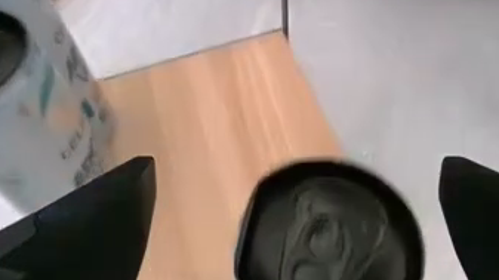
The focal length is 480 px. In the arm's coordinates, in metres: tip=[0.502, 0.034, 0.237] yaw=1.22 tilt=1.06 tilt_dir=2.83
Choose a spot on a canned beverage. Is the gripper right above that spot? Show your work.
Canned beverage: pixel (329, 249)
Spot straight below the gripper: (293, 237)
Offset right in the picture ≈ 0.010 m
Offset up in the picture ≈ -0.003 m
Picture right, in the arm's axes = (cos(yaw), sin(yaw)) = (cos(1.22), sin(1.22)) = (0.344, 0.939)
Picture up, in the arm's axes = (-sin(yaw), cos(yaw)) = (-0.939, 0.344)
Move = offset right · picture right + offset up · picture up = 0.010 · (0.344, 0.939) + (-0.003) · (-0.939, 0.344) = (0.006, 0.008) m
Goal = tip + move = (0.502, 0.034) + (0.006, 0.008) = (0.508, 0.042) m
Length of the move = √(0.006² + 0.008²) = 0.010 m
Lined up (within 0.02 m)? 0.010 < 0.02, so yes
